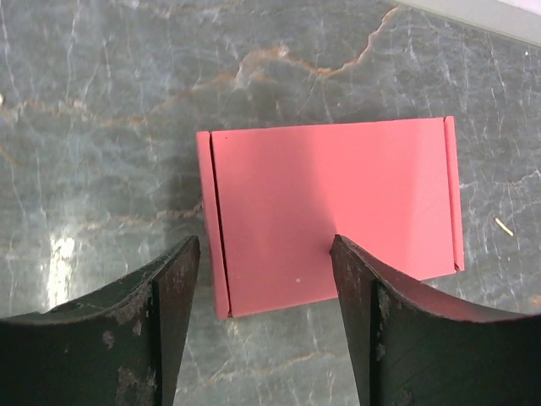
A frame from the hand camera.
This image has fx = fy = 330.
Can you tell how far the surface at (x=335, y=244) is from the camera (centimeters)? Around 14.5 centimeters.
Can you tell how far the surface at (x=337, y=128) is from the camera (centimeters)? Around 15.3 centimeters.
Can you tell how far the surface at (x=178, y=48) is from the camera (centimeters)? Around 15.6 centimeters.
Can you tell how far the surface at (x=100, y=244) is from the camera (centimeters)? Around 15.0 centimeters.
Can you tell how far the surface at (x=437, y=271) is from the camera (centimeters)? Around 16.7 centimeters.
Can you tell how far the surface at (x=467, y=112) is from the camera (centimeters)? Around 20.1 centimeters.
